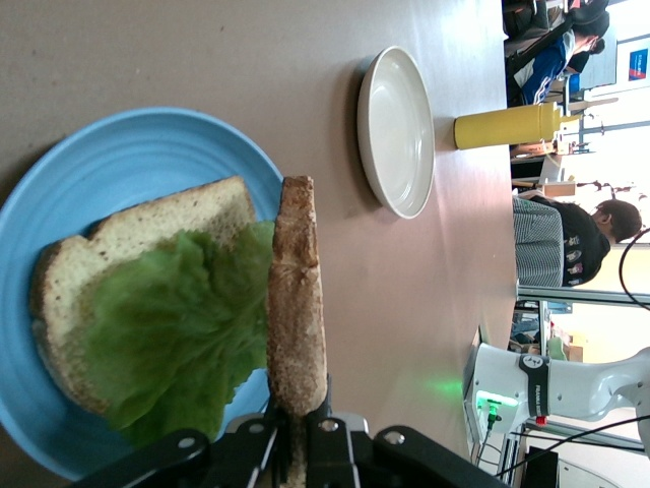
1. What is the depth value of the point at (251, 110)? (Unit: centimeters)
Looking through the camera, the point at (251, 110) is about 29.6 cm away.
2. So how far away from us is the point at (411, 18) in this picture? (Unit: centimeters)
The point at (411, 18) sits 57.3 cm from the camera.
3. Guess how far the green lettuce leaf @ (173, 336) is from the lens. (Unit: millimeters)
From the lens, the green lettuce leaf @ (173, 336) is about 202 mm away.
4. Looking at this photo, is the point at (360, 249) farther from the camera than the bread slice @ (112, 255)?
yes
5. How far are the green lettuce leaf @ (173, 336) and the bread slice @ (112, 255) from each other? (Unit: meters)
Going straight from the green lettuce leaf @ (173, 336) to the bread slice @ (112, 255) covers 0.051 m.
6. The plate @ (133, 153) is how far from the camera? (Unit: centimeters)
Relative to the camera, the plate @ (133, 153) sits at a depth of 21.0 cm.
